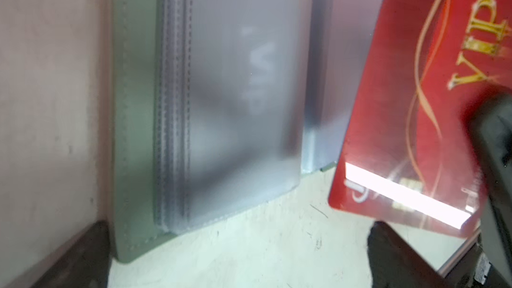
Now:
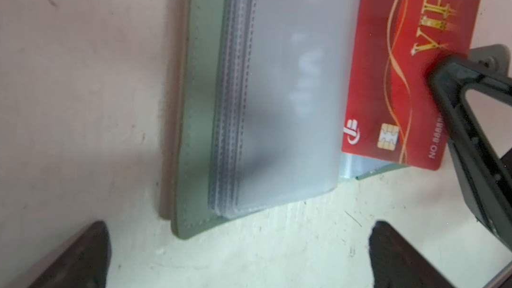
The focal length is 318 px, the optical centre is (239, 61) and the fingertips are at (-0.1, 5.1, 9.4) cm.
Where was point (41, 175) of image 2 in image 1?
out of view
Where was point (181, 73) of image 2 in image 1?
[110, 78]
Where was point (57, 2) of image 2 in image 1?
out of view
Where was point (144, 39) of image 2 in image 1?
[64, 37]
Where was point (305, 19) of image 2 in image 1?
[254, 10]
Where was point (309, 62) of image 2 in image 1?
[261, 58]
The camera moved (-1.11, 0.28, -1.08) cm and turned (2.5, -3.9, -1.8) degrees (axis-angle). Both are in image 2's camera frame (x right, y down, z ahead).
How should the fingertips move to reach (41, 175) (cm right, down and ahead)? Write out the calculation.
Match in image 1: out of view, so can't triangulate
Depth: about 8.6 cm
Right of the camera: about -5.4 cm
Down from the camera: about 2.9 cm
Offset = (right, down, depth) - fingertips = (-5.4, 2.9, 8.6) - (-0.1, 5.1, 9.4) = (-5.3, -2.2, -0.8) cm
Is that point where the fingertips would close? no
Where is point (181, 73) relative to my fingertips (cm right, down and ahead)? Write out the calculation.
Match in image 1: (110, 78)
Lens distortion: small
Corrected for the turn = (110, 78) rotated by (-2.5, 3.9, 1.8) degrees = (134, 88)
Parallax in x = 134 - 181 = -47 px
Pixels from centre = 134 - 239 = -105 px
Depth = (focal length * move right - pixels from centre * move ahead) / parallax = (318 * (-1.11) - (-105) * (-1.08)) / (-47) = (-352.98 - 113.4) / (-47) = -466.38 / (-47) = 9.9 cm
Right of the camera = (x - centre x) * depth / focal length = (181 - 239) * 9.9 / 318 = -1.8 cm
Down from the camera = (y - centre y) * depth / focal length = (73 - 61) * 9.9 / 318 = 0.4 cm
Offset = (right, down, depth) - fingertips = (-1.8, 0.4, 9.9) - (-0.1, 5.1, 9.4) = (-1.7, -4.7, 0.5) cm
Is that point where the fingertips would close? no
